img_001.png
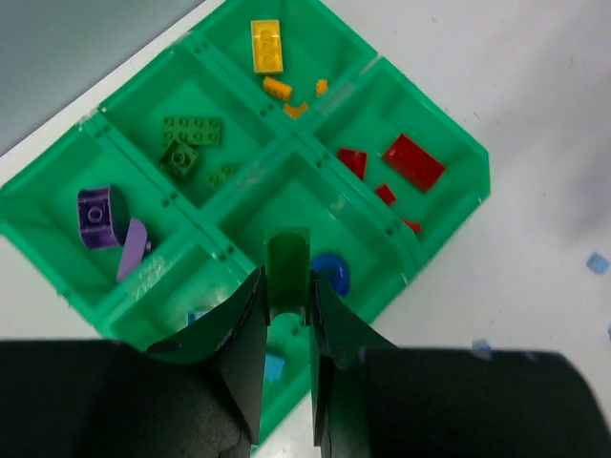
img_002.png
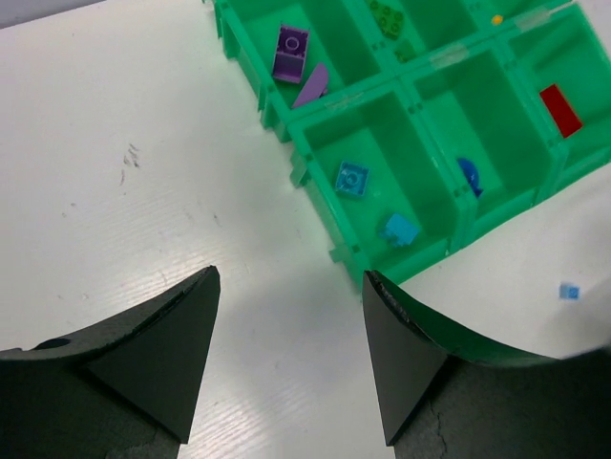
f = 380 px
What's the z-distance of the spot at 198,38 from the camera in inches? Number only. 16.1
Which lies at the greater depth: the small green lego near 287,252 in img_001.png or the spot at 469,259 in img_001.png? spot at 469,259 in img_001.png
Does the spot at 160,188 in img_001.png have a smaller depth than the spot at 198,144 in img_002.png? Yes
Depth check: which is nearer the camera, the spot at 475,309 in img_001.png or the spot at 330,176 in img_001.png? spot at 330,176 in img_001.png
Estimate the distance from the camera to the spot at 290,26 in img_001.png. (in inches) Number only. 16.9
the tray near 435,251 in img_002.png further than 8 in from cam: Yes
